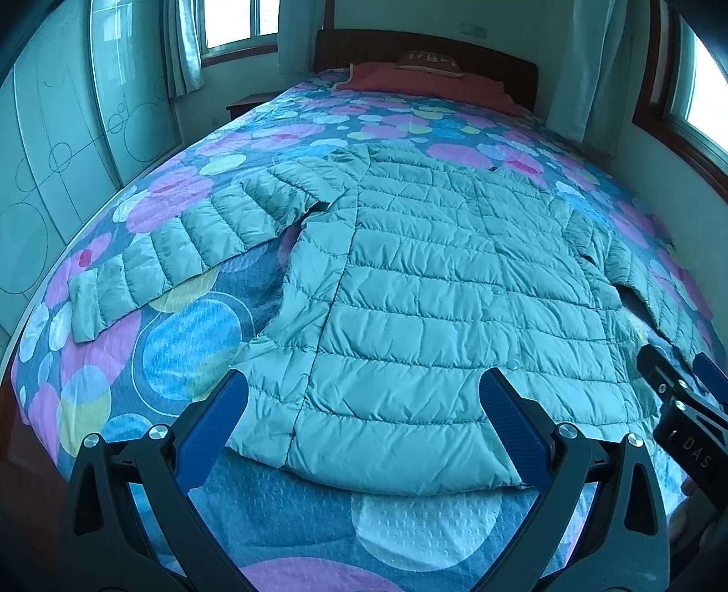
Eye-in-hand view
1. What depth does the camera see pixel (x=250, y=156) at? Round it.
Approx. 20in
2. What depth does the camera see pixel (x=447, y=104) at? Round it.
Approx. 39in
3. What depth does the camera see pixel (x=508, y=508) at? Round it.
Approx. 6in
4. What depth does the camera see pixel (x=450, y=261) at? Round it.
Approx. 12in
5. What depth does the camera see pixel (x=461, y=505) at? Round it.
Approx. 6in
